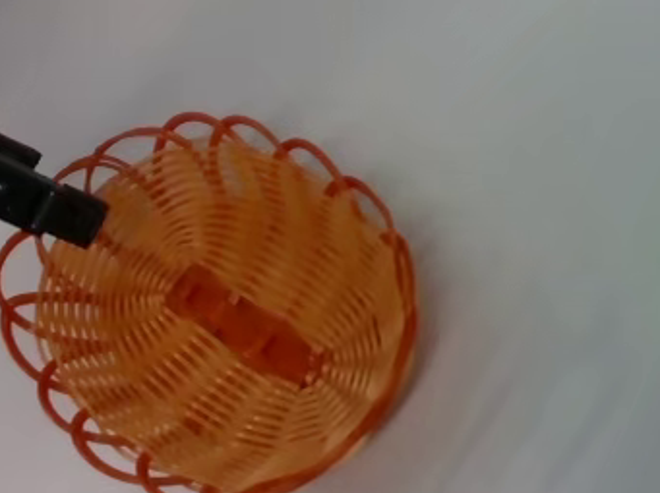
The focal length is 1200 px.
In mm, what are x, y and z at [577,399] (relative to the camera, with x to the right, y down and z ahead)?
(79, 49, 383)

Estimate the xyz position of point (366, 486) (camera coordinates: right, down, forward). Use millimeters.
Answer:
(12, 79, 399)

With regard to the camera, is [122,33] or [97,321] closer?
[97,321]

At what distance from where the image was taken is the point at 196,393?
1.260 feet

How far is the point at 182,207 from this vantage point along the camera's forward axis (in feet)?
1.283

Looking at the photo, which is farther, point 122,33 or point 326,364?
point 122,33

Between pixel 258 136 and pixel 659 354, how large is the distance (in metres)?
0.188

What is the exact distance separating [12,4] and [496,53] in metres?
0.254

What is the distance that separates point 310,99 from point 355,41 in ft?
0.099

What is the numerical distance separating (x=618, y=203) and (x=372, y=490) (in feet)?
0.414

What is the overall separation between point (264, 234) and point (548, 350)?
0.330 feet

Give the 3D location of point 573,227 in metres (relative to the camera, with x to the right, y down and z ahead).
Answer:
(0.083, -0.007, 0.406)

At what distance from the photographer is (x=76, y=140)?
1.749ft

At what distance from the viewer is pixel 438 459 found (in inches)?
15.50

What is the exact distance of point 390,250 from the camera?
40.4 cm

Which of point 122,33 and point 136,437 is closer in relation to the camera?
point 136,437

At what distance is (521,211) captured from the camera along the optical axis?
1.365ft

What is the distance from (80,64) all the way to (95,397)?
0.718 feet

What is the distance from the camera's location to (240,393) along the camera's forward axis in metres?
0.384

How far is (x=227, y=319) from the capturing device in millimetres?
384

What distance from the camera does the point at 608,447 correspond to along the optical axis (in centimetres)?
37.4
